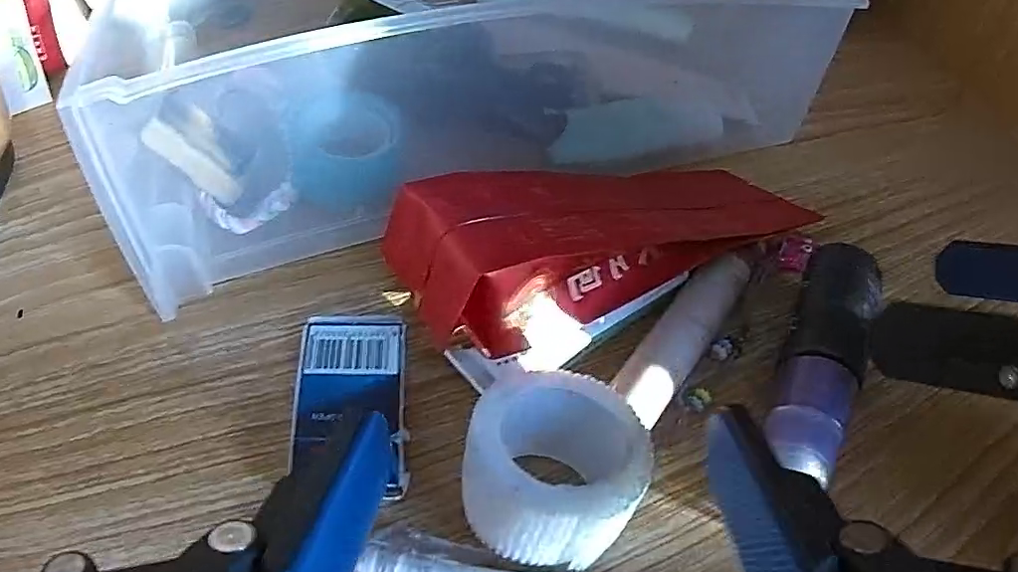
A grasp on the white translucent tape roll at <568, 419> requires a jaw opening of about 0.037 meters.
